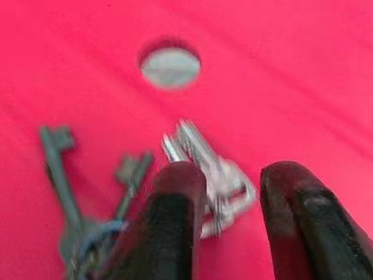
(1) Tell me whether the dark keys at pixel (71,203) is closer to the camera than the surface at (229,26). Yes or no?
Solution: Yes.
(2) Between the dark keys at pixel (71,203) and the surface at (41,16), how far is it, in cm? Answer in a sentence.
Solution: The Euclidean distance from the surface at (41,16) to the dark keys at pixel (71,203) measures 11.0 cm.
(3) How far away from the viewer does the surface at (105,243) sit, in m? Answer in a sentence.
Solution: From where the picture was taken, the surface at (105,243) is about 0.130 m away.
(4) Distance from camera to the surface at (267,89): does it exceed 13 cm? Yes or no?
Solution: Yes.
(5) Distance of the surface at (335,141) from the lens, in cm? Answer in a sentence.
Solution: The surface at (335,141) has a depth from the camera of 15.5 cm.
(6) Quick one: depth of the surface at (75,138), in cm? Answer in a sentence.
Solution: The range from the camera to the surface at (75,138) is 16.4 cm.
